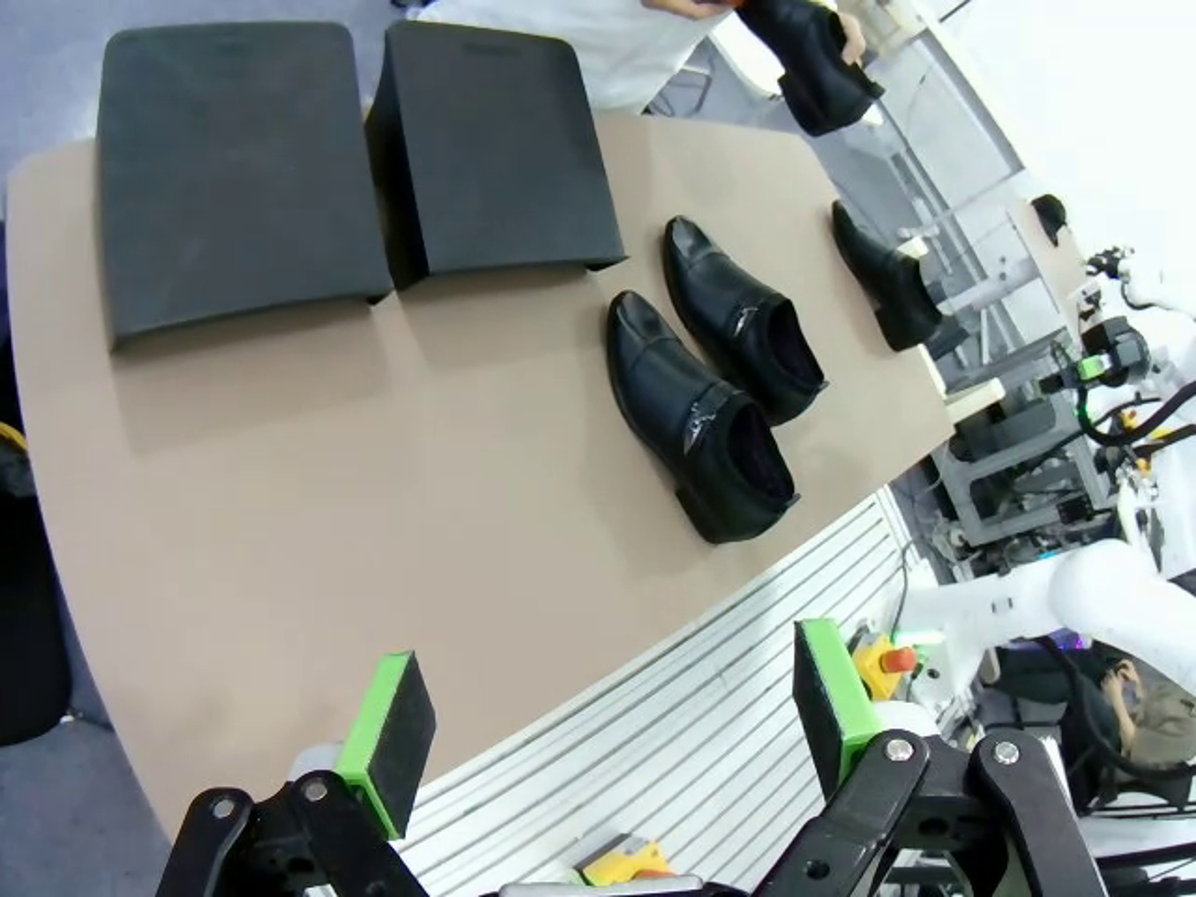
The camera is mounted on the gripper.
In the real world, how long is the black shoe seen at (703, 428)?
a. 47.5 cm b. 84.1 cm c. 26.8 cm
c

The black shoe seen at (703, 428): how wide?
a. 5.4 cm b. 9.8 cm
b

